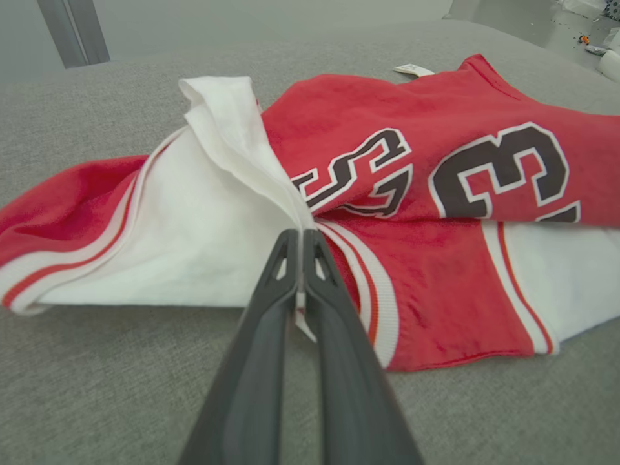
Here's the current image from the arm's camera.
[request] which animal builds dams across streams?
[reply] a beaver
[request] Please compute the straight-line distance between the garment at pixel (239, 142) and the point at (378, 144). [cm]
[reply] About 6.5 cm
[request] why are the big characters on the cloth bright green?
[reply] they aren't green, they're dark with white outlines.
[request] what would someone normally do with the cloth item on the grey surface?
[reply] it looks like a sports jersey, so someone would wear it.
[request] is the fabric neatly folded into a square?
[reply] no, it's lying crumpled and spread out.
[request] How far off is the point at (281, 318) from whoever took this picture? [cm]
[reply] About 7.4 cm
